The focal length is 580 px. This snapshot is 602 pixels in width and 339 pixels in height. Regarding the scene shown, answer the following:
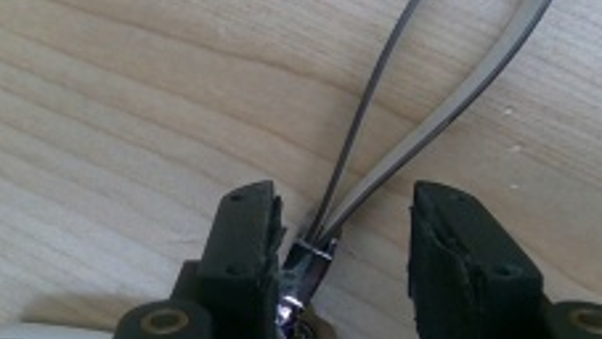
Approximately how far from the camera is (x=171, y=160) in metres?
0.13

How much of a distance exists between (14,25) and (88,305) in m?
0.07

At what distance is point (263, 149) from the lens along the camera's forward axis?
12.8cm

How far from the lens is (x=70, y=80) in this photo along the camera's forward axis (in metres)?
0.13

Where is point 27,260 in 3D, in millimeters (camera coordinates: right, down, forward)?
(-68, 23, 141)

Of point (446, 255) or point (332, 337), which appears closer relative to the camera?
point (446, 255)

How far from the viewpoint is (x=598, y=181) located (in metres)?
0.12

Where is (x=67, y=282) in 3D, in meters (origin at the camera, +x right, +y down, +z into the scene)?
(-0.058, 0.028, 0.141)

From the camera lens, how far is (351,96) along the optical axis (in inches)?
4.85

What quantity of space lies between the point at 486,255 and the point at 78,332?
10.4cm

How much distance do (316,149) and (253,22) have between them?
3.0cm

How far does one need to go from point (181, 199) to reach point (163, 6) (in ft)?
0.14

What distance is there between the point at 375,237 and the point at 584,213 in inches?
1.74

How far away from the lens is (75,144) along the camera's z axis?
0.13m

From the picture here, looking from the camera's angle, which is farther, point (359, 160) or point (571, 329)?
point (359, 160)

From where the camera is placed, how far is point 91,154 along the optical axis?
134 mm

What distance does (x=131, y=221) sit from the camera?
5.33 inches

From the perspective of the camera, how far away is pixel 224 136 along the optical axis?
0.422 feet

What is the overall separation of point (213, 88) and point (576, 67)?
0.07 metres

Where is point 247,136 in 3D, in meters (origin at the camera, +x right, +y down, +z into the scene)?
(-0.012, -0.007, 0.128)

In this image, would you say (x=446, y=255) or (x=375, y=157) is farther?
(x=375, y=157)
